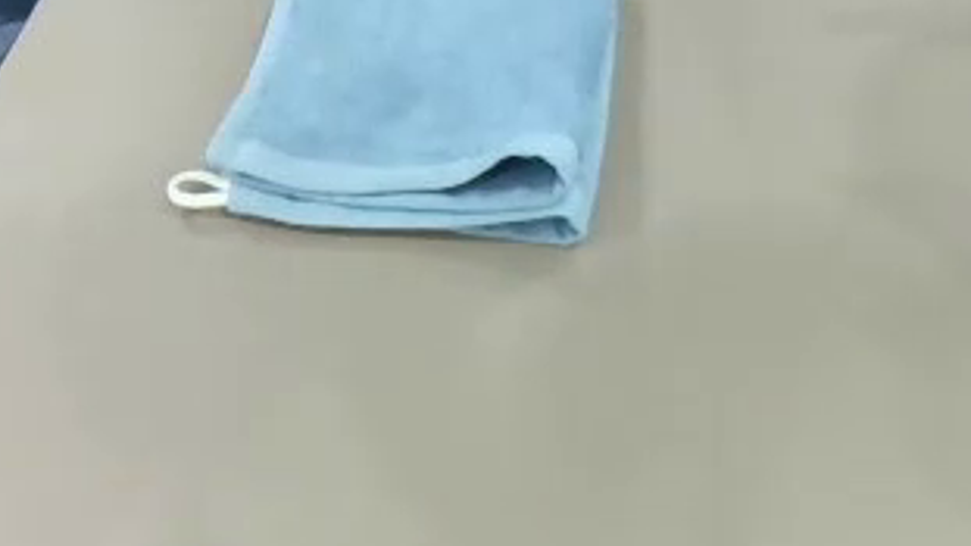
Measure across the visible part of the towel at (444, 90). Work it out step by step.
Actual span ≈ 17.9 cm
Edges: (249, 77), (608, 102)
Span in pixels = √((608 − 249)² + (102 − 77)²) = 360 px
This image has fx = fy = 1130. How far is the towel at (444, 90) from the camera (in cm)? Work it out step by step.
Depth = focal length × actual span ÷ span in pixels = 1130 × 17.9 ÷ 360 = 56.2 cm
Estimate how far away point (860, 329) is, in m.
0.467
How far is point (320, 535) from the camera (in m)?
0.426
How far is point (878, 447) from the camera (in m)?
0.438
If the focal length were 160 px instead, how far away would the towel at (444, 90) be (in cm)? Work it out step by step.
Depth = focal length × actual span ÷ span in pixels = 160 × 17.9 ÷ 360 = 8.0 cm
